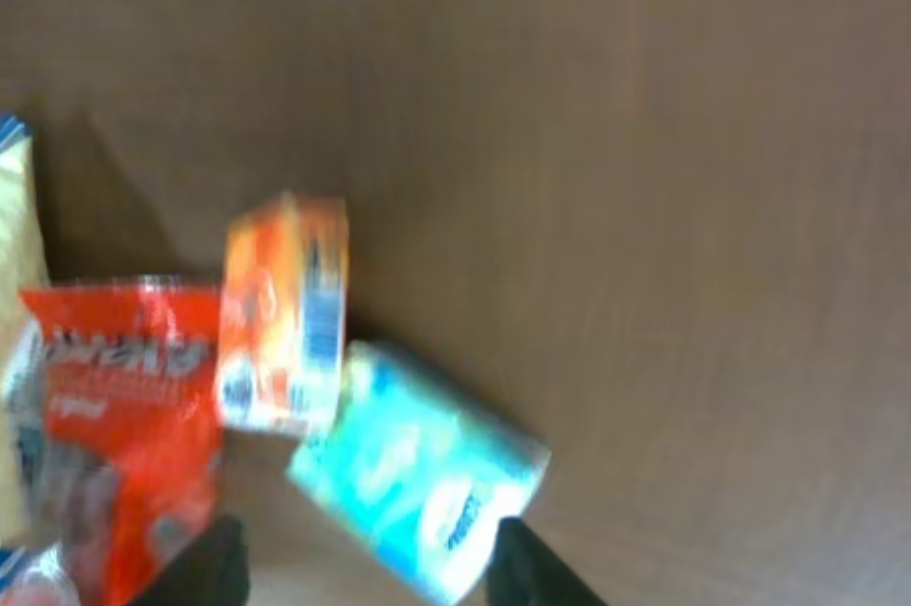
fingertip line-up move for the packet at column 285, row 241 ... 27 millimetres to the left and 0 millimetres up
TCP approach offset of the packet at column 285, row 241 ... 138 millimetres
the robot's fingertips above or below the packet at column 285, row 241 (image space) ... below
